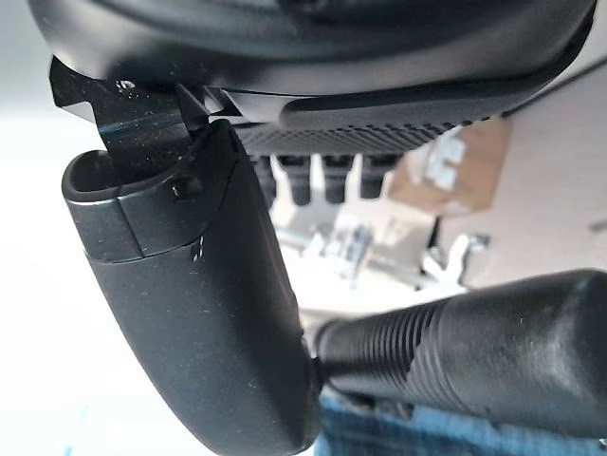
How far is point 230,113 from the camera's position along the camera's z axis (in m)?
0.061

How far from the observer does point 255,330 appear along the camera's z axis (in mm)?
73

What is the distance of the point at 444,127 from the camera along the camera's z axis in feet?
0.236

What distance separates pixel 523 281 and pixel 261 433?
8.9 cm

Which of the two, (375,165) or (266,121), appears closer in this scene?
(266,121)

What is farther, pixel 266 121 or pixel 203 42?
pixel 266 121

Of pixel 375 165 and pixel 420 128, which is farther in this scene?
pixel 375 165

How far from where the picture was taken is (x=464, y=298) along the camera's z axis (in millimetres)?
97

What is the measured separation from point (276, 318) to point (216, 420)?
3.4cm

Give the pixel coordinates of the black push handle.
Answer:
(474, 342)

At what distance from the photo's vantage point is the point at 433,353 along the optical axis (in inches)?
3.77

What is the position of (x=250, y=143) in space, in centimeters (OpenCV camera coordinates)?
(-1.4, -2.6, 7.9)

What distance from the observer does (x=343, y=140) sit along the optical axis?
8.1 centimetres

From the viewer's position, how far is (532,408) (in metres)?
0.092

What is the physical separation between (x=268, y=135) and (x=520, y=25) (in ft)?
0.171

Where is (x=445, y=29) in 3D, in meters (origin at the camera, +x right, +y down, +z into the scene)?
(0.022, -0.031, 0.043)

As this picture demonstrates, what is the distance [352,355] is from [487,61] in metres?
0.138

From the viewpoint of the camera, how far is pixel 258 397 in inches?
3.11
